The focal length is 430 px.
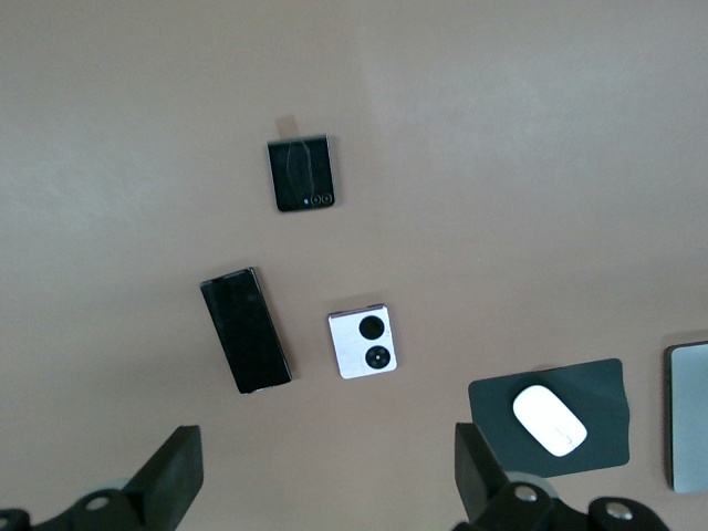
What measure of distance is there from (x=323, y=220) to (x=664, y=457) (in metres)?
0.563

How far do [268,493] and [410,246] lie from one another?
397mm

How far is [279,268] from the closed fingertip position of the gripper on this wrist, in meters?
0.387

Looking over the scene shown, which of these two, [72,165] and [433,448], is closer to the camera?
[72,165]

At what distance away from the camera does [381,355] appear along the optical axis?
540 millimetres

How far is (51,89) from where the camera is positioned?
1.611 feet

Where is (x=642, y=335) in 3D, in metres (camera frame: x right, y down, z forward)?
(0.369, 0.085, 0.550)

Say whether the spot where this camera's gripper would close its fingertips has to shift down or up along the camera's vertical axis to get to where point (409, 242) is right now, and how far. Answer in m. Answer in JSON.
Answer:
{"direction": "up", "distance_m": 0.096}

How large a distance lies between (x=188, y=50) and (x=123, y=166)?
6.13 inches

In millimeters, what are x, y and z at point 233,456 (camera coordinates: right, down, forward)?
(-169, 255, 584)

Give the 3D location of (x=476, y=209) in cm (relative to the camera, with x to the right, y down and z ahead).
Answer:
(14.4, -7.4, 52.1)

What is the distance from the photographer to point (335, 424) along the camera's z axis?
575 mm

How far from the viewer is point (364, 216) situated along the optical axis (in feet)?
1.716

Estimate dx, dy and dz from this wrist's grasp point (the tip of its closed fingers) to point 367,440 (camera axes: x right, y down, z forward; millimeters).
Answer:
(24, 169, 415)

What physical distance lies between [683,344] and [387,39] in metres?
0.534

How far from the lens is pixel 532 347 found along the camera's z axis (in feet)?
1.817

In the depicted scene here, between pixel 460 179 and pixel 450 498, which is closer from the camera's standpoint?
pixel 460 179

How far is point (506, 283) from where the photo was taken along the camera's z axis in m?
0.538

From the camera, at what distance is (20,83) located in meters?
0.490

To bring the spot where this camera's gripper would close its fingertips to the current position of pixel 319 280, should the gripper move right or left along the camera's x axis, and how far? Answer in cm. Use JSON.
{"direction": "left", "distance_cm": 3.8}

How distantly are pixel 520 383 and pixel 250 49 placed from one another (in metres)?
0.528

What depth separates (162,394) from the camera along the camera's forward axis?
0.566m

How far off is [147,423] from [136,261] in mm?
221

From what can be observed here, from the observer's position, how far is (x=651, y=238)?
0.527m

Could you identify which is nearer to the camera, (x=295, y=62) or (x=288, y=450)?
(x=295, y=62)
